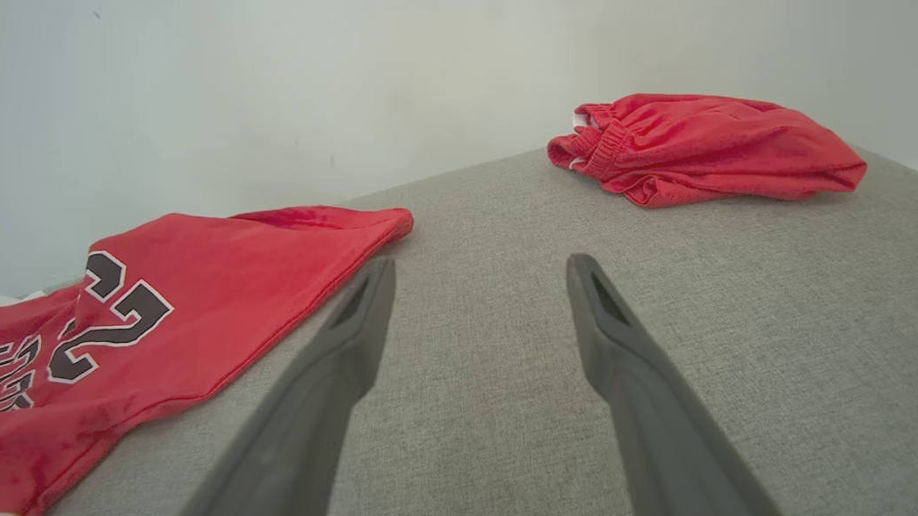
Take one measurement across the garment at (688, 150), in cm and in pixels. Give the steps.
Physical size ≈ 21.6 cm
Edges: (548, 150), (852, 150)
Size in pixels = 852 - 548 = 304 px
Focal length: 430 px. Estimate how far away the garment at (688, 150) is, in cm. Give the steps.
Depth = focal length · physical size / size in pixels = 430 · 21.6 / 304 = 30.6 cm
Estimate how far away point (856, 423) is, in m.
0.158
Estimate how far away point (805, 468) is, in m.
0.149
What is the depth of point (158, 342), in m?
0.279
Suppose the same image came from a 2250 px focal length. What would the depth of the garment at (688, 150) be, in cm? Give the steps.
Depth = focal length · physical size / size in pixels = 2250 · 21.6 / 304 = 159.9 cm
